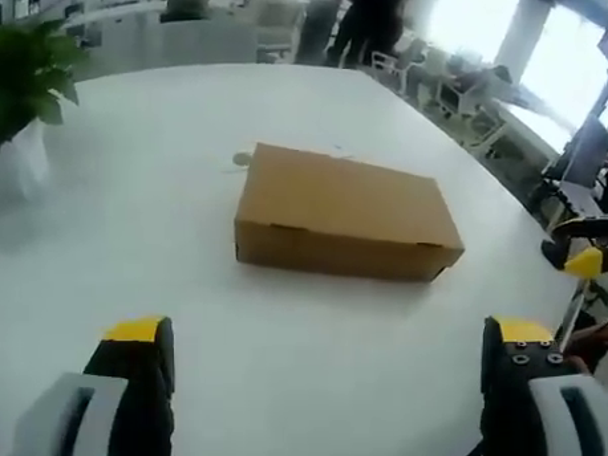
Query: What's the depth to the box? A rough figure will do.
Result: around 13 inches
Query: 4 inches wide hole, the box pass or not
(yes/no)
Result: no
